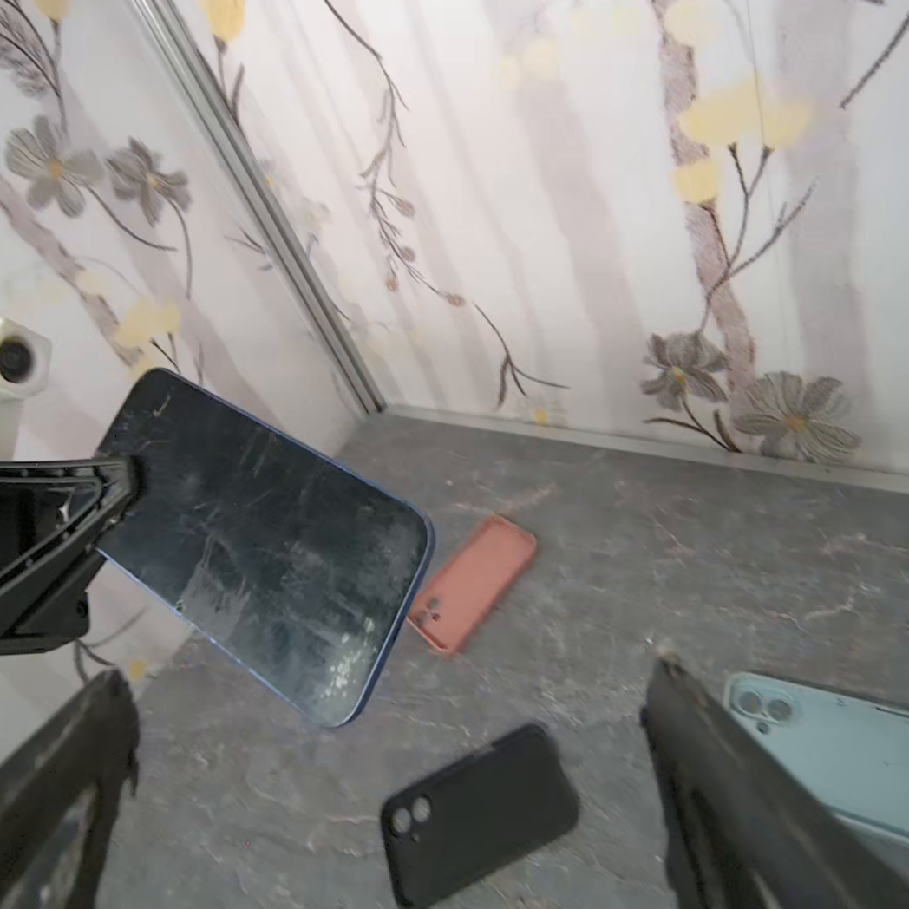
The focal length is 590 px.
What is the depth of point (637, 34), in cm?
46.3
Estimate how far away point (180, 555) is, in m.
0.220
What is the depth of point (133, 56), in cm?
71.9
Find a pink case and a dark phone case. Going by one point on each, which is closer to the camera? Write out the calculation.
Pink case: at (469, 585), depth ~ 62.1 cm
Dark phone case: at (504, 798), depth ~ 45.9 cm
Comparison: 45.9 < 62.1
Closer to the camera: dark phone case
